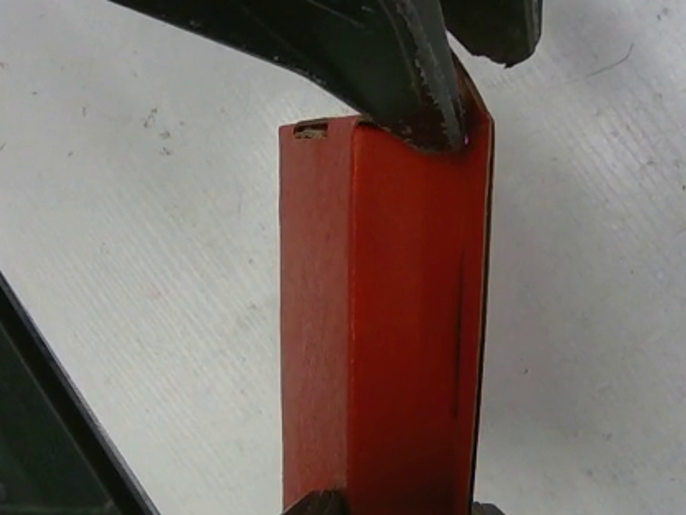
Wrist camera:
From this vantage point, how far off is the point at x=406, y=500?
11.9 cm
ok so the point at x=502, y=15 and the point at x=432, y=132, which one is further away from the camera in this shot
The point at x=502, y=15
How far off is the point at x=261, y=337 from whoever took this picture?
29.0 cm
Any idea how far the point at x=460, y=463 is from the point at x=183, y=319?
20.7 cm
farther from camera: the point at x=150, y=420 or the point at x=460, y=463?
The point at x=150, y=420
Any idea how far the point at x=432, y=132 is from the point at x=261, y=337?
20.1 cm
Find the distance between the point at x=183, y=319 and the camera.
30.2 cm
How far apart, point to point, are the point at x=150, y=420 and the point at x=502, y=15?
25.6 cm
